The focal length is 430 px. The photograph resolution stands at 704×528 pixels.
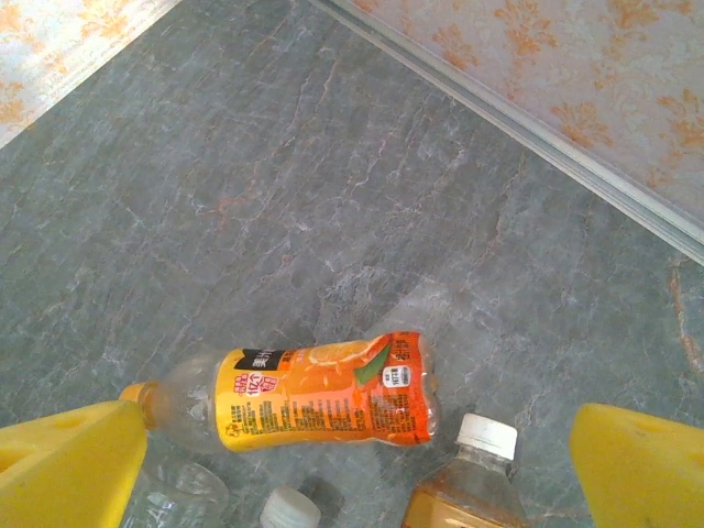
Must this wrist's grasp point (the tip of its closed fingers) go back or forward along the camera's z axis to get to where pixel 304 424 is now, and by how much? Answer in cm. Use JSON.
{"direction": "forward", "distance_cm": 14.8}

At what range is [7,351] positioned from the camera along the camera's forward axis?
0.369m

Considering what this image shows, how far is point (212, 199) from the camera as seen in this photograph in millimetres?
378

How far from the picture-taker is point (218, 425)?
0.247 metres

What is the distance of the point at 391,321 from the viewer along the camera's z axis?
0.306 metres

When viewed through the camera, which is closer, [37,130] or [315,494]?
[315,494]

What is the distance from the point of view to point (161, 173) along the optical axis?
1.319 ft

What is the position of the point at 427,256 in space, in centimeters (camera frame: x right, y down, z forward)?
(5.2, -0.3, 31.7)

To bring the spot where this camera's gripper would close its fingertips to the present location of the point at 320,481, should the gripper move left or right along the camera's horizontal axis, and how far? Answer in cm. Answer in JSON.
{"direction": "left", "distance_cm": 2.4}

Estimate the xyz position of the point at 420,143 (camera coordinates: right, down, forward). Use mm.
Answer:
(53, -96, 353)

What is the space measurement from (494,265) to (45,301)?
1.258 feet

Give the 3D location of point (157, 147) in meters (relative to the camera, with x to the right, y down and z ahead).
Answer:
(-0.193, -0.109, 0.415)

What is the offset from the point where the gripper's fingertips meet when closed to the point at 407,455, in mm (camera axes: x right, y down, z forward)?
(32, 90, 180)

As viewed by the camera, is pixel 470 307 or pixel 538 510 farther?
pixel 470 307

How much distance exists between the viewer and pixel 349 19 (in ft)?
1.403

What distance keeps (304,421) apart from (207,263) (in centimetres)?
17.3

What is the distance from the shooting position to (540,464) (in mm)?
256

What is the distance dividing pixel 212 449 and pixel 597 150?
14.62 inches

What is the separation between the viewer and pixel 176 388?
266 mm

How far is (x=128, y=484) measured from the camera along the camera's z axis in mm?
87

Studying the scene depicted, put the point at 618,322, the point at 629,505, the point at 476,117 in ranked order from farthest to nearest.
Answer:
the point at 476,117, the point at 618,322, the point at 629,505

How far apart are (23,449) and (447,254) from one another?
276 millimetres

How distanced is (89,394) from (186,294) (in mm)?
108

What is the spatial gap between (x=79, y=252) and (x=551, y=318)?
1.312ft

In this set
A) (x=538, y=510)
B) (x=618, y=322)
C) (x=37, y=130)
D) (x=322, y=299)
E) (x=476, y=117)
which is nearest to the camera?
(x=538, y=510)

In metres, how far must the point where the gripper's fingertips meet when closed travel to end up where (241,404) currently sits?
0.173

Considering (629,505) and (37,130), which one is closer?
(629,505)
